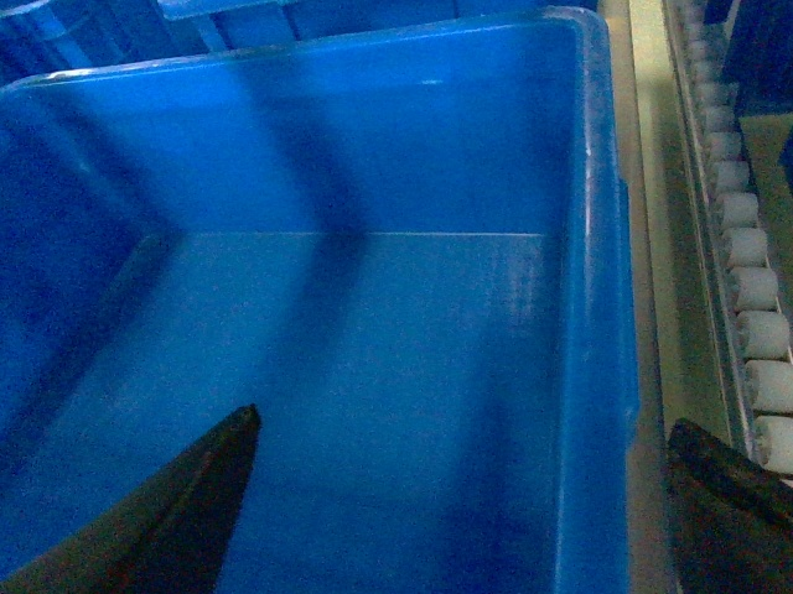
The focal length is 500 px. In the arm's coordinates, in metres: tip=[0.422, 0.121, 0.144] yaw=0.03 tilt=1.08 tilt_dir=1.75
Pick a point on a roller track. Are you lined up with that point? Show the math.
Roller track: pixel (751, 285)
Going straight down, the gripper lands at: (519, 533)
Offset right in the image ≈ 0.169 m
Offset up in the image ≈ 0.159 m
Image right, in the arm's axes = (cos(yaw), sin(yaw)) = (cos(0.03), sin(0.03)) = (1.000, 0.030)
Image up, in the arm's axes = (-sin(yaw), cos(yaw)) = (-0.030, 1.000)
Move = offset right × image right + offset up × image up = 0.169 × (1.000, 0.030) + 0.159 × (-0.030, 1.000) = (0.164, 0.164) m
New position = tip + move = (0.422, 0.121) + (0.164, 0.164) = (0.586, 0.285) m
Length of the move = √(0.164² + 0.164²) = 0.232 m
Lined up (within 0.02 m)? 0.232 ≥ 0.02, so no
